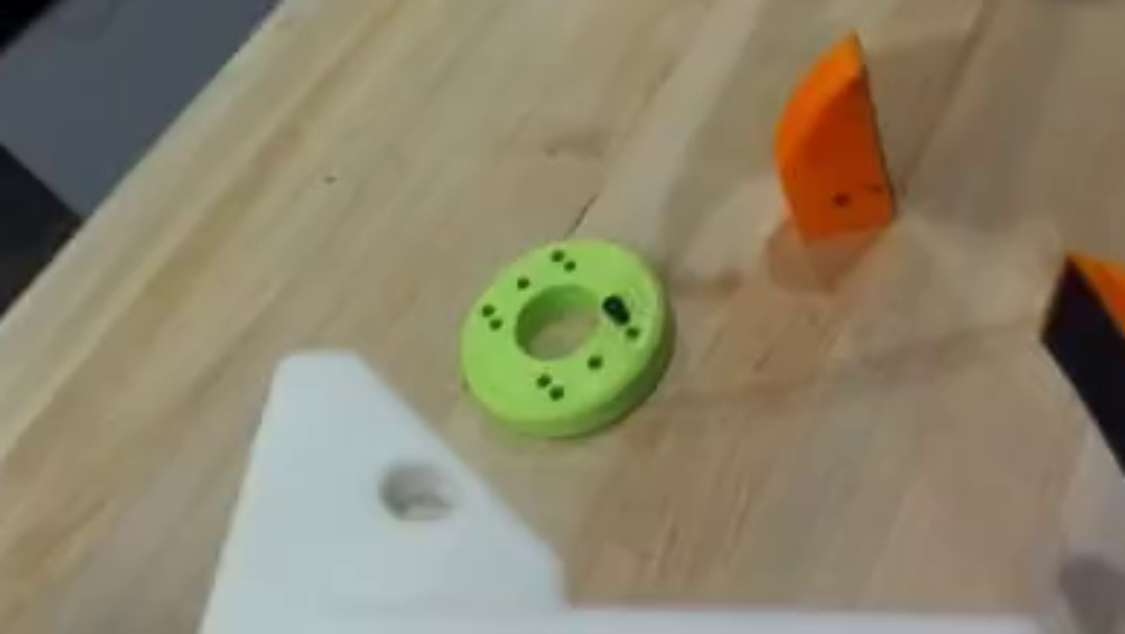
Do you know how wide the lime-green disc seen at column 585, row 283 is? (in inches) 3.5 inches.
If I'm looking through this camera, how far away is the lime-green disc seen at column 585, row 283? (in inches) 17.5 inches.
